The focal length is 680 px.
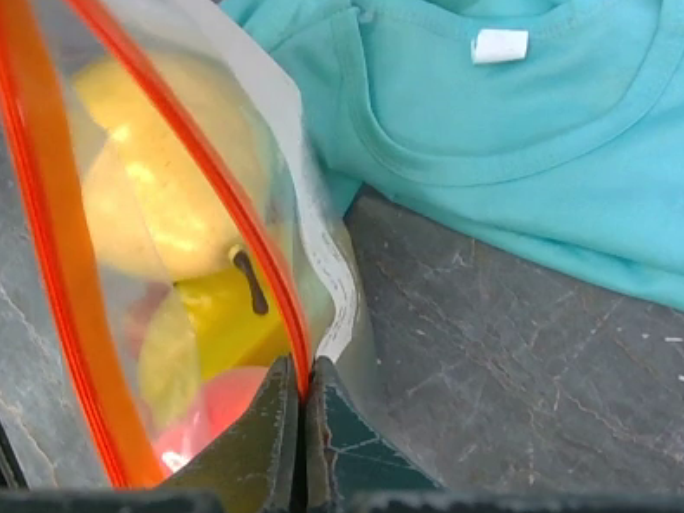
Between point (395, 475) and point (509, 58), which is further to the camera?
point (509, 58)

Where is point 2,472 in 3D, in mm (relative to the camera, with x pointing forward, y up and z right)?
(388, -129, -203)

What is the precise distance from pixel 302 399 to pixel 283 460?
2.9cm

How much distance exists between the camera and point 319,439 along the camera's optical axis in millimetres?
95

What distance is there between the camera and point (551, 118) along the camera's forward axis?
1.136ft

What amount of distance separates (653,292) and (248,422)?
11.14 inches

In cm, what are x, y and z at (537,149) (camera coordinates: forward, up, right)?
(33.9, 5.2, 9.6)

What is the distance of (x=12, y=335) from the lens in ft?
1.304

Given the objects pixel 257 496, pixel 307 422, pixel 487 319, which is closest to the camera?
pixel 257 496

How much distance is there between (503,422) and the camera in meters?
0.347

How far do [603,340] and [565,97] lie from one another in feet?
0.405

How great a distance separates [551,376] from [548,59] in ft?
0.524

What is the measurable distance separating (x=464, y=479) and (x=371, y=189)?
161 millimetres

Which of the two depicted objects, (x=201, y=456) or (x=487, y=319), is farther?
(x=487, y=319)

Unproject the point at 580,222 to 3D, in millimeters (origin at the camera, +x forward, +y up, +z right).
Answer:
(330, 16, 114)

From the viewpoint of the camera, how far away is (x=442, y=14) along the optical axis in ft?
1.133

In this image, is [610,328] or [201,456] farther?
[610,328]

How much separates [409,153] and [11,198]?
0.251 metres

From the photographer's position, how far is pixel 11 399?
1.287 feet

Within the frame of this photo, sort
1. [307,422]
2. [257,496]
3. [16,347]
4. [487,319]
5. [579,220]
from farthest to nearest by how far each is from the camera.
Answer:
[16,347] → [487,319] → [579,220] → [307,422] → [257,496]

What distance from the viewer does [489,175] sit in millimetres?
341

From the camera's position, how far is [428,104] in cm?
34.7

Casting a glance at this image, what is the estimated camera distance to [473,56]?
13.91 inches
